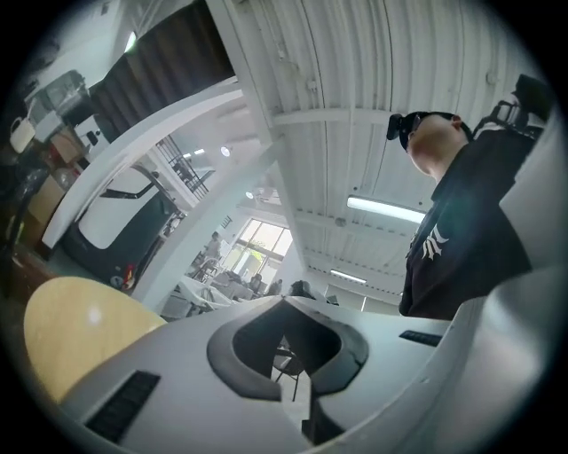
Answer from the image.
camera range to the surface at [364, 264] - 129 in
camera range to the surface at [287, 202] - 91 in
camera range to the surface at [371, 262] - 119 in
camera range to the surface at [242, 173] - 47 in
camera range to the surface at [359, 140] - 47 in
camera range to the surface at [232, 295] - 82 in
